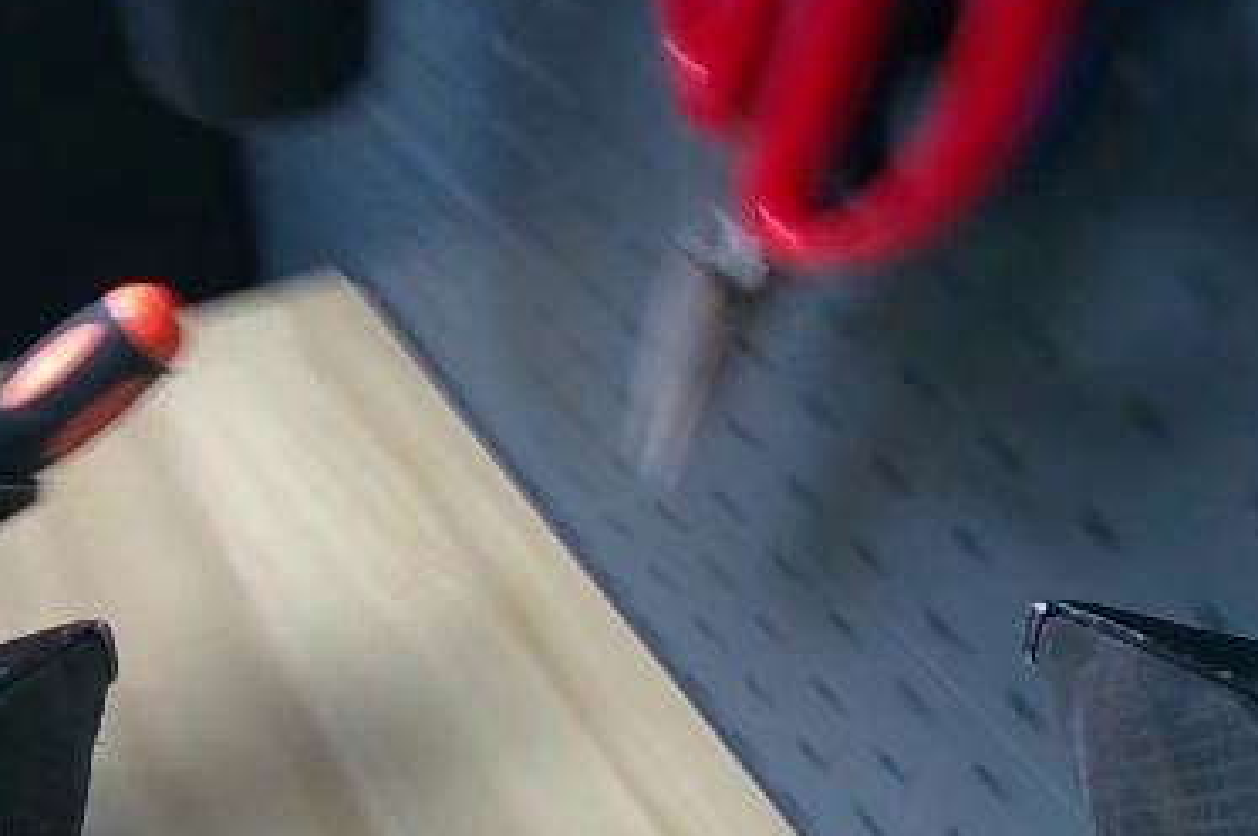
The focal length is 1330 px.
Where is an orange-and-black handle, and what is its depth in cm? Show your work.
Position in the image: (79, 379)
Opposite edges: (37, 343), (113, 420)
Size in the image = sqrt((113 - 37)^2 + (420 - 343)^2) = 108 px
Actual size: about 2.6 cm
Depth = focal length * actual size / size in the image = 1330 * 2.6 / 108 = 32.0 cm
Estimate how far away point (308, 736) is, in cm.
39.0
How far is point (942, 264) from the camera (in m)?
0.236
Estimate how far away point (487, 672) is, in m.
0.406
